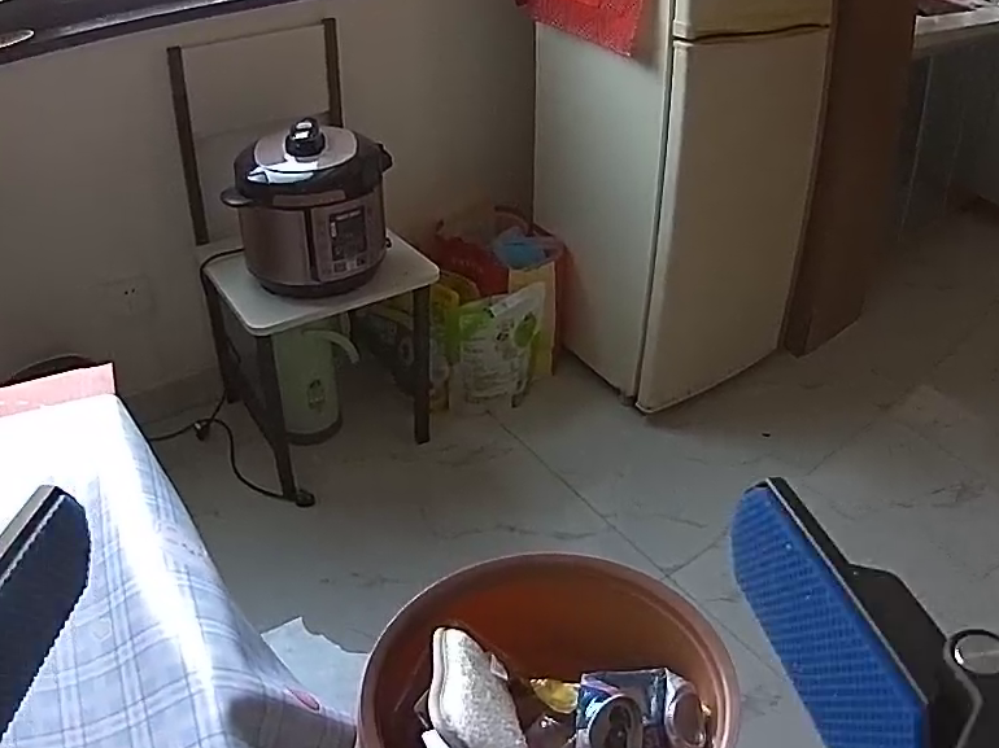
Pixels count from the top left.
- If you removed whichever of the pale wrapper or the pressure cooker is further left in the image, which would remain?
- the pale wrapper
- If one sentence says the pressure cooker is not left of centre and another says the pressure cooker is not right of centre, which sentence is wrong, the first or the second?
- the first
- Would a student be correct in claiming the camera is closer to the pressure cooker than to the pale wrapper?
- no
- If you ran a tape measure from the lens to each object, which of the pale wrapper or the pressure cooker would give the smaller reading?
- the pale wrapper
